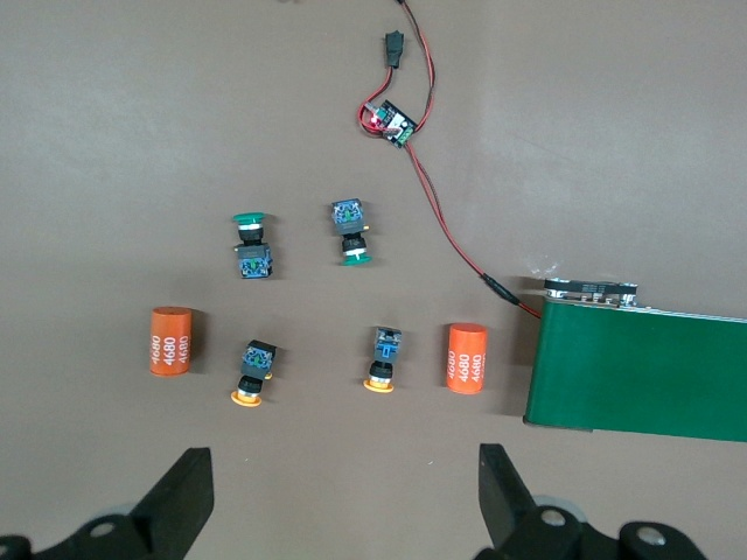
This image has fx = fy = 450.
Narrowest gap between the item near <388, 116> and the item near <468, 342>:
0.224 metres
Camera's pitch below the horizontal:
81°
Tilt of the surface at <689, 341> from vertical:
89°
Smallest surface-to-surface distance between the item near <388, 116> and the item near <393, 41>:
0.037 metres
